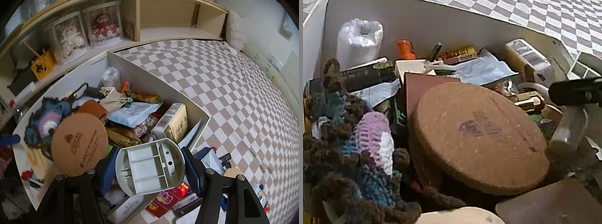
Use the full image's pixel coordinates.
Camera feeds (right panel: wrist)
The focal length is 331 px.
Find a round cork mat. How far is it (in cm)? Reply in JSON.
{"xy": [479, 137], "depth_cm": 20.7}
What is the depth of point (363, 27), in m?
0.29
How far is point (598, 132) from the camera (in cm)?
26.4
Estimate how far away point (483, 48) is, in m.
0.34
